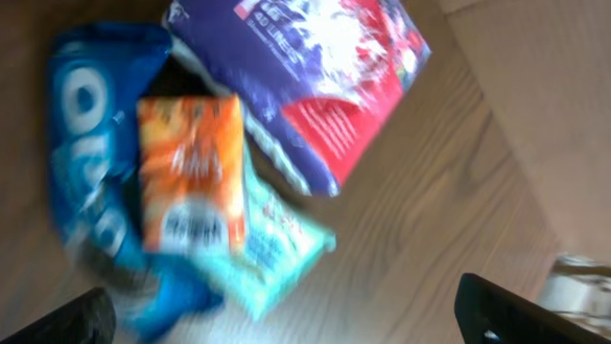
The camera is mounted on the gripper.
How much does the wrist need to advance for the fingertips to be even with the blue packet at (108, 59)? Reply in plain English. Around 9.9 centimetres to go.
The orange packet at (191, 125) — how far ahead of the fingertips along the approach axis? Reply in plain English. About 8.8 centimetres along the axis.
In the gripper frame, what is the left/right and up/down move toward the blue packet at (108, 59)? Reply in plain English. Go 8.1 centimetres to the left and 6.0 centimetres up.
